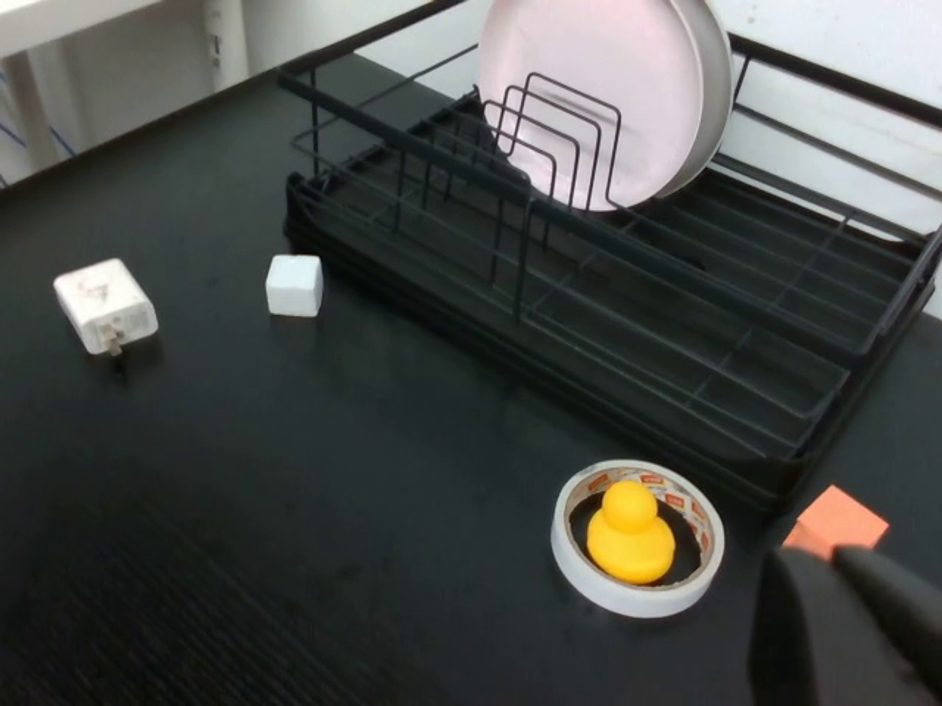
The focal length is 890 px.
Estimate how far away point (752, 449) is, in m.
0.553
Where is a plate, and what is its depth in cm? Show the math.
Location: (589, 88)
Endpoints: (484, 105), (702, 105)
Size in pixels = 702 − 484 = 218 px
Physical size ≈ 17.4 cm
Distance from the camera = focal length × physical size / size in pixels = 890 × 17.4 / 218 = 71.0 cm
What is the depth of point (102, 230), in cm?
68.3
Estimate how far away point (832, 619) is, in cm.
9.5
